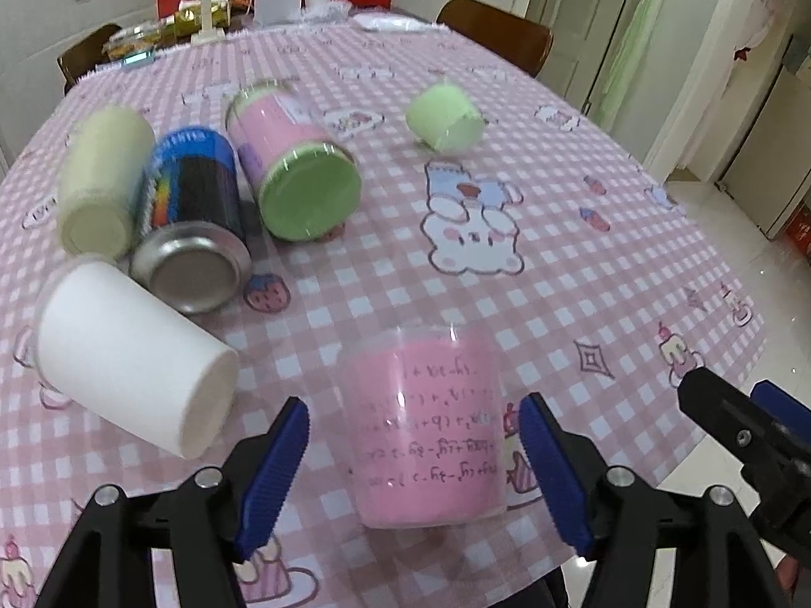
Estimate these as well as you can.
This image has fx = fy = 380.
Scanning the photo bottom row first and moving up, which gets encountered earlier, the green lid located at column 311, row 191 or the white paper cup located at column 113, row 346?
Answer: The white paper cup
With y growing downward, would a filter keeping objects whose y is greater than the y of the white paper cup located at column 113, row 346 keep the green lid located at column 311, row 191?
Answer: No
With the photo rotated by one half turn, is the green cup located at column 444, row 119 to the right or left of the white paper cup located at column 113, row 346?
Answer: Left
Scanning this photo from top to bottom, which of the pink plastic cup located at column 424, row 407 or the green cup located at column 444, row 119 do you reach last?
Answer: The pink plastic cup
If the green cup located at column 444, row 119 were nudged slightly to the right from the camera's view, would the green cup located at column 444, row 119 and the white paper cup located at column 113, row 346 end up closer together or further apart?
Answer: Further apart
